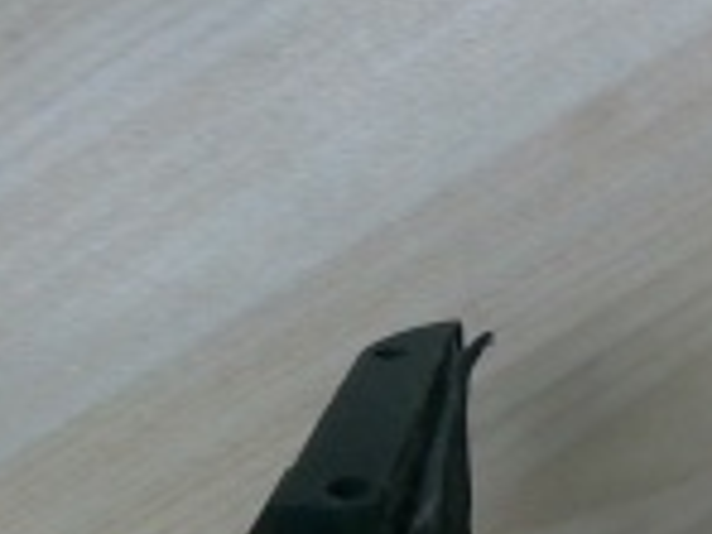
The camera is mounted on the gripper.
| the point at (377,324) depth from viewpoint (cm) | 13.0 |
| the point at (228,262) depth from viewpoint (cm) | 13.4 |
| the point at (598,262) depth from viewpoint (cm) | 12.4 |
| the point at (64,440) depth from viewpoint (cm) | 13.9 |
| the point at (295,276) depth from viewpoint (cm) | 13.2 |
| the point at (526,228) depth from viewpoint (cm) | 12.6 |
